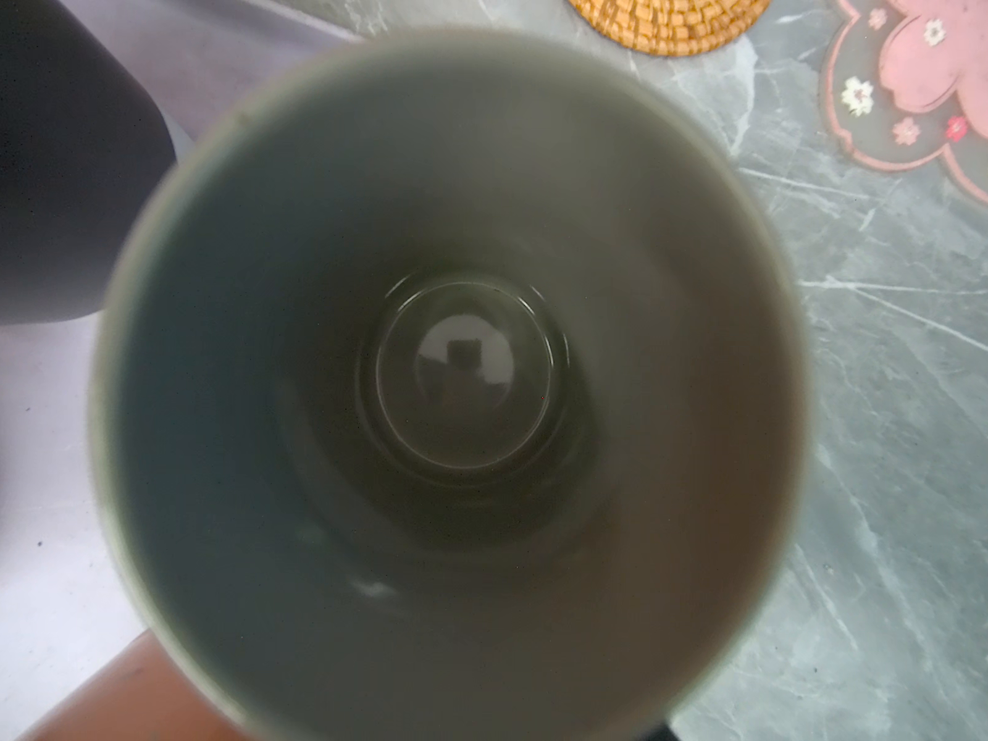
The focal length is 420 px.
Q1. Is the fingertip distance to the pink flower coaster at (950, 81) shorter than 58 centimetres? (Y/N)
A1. Y

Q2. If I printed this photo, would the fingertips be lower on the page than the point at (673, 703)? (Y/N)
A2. N

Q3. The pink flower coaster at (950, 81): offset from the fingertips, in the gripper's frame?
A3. right by 19.9 centimetres, up by 10.7 centimetres, forward by 14.8 centimetres

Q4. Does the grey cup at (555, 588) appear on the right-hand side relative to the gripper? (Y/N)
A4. Y

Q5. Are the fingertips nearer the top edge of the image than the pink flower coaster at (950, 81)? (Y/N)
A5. N

